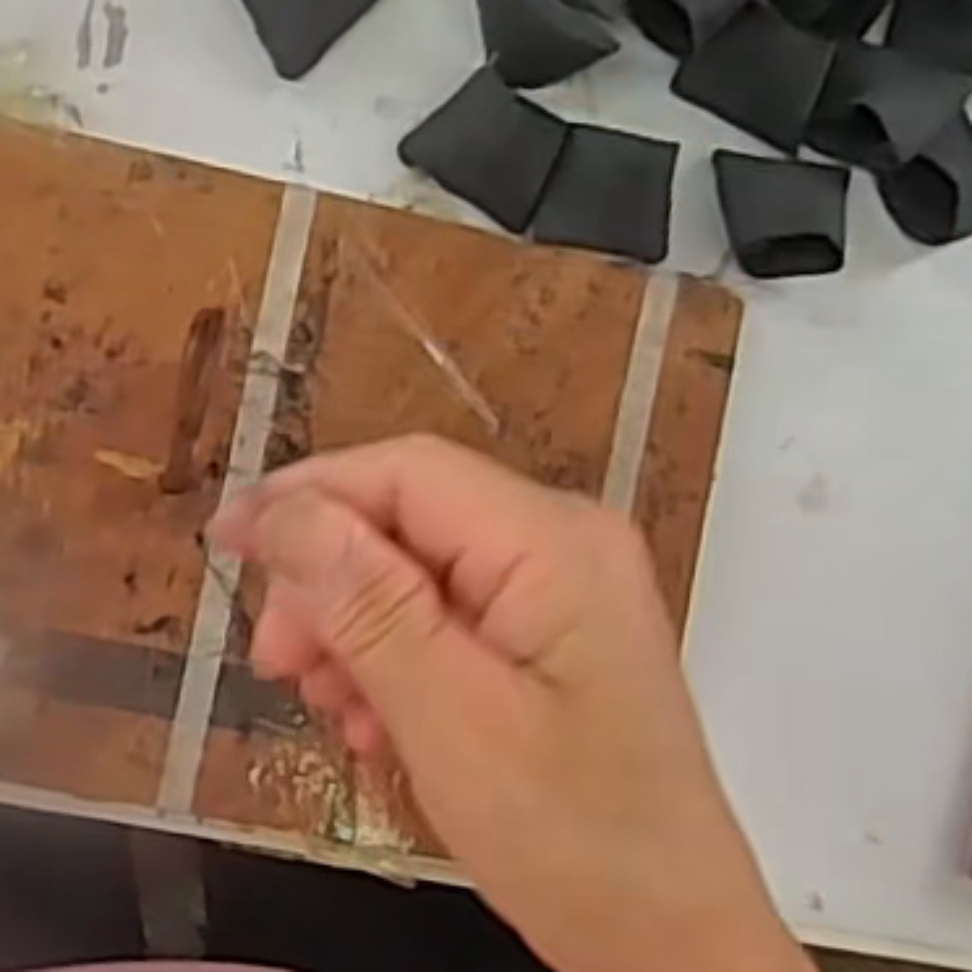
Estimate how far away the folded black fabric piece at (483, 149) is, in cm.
42.3
